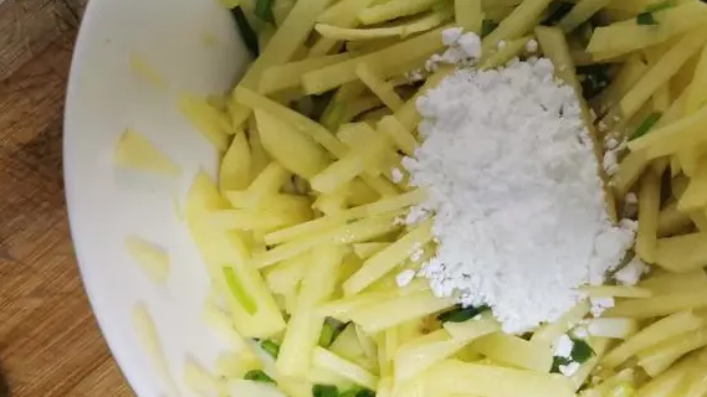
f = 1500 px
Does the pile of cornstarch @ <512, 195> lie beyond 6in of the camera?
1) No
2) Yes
2
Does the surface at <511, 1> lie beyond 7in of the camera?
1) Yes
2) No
1
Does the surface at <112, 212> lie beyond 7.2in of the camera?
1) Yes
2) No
1
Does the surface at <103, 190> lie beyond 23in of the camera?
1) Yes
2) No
2
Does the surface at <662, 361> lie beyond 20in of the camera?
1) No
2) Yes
1
